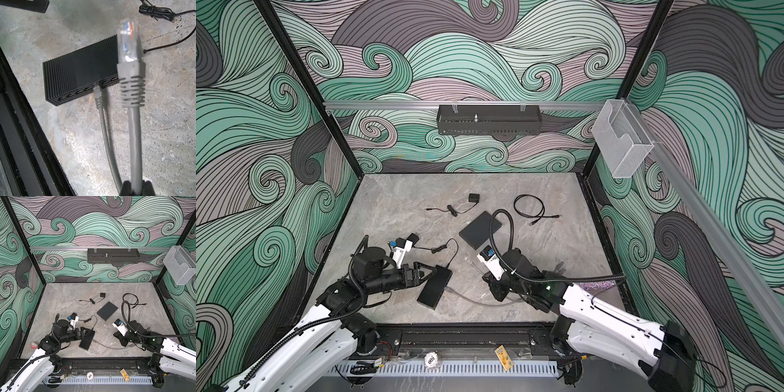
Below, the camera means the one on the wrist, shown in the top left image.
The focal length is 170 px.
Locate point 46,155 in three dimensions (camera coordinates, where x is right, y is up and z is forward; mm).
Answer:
(-73, -81, 282)

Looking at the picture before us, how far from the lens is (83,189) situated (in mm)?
240

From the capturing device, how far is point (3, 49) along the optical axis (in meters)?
0.391

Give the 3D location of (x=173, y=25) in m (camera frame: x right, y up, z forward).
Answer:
(0.129, 0.117, 0.265)

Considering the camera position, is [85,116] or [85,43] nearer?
[85,116]

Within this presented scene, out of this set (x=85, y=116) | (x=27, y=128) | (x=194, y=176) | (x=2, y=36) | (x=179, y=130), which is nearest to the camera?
(x=194, y=176)

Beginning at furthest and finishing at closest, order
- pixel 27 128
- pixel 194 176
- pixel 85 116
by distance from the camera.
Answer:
pixel 27 128 > pixel 85 116 > pixel 194 176

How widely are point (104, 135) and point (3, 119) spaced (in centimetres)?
18.7

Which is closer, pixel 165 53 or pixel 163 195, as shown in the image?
pixel 163 195

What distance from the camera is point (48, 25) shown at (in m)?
0.369

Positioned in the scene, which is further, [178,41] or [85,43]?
[85,43]

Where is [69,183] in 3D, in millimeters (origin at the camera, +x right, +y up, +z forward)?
(-35, -111, 252)

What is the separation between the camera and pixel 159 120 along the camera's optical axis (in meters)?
0.228

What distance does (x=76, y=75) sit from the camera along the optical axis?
27.3cm

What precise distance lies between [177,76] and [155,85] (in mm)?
37

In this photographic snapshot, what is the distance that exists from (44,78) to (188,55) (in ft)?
0.756

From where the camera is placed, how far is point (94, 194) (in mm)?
233

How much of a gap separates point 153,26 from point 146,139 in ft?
0.592

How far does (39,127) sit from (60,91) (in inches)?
2.88

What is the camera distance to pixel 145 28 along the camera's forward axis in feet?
0.932

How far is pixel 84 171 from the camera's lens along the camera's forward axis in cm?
24.8

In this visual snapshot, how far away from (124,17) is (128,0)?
0.038 m

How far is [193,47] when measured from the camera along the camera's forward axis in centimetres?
23.9
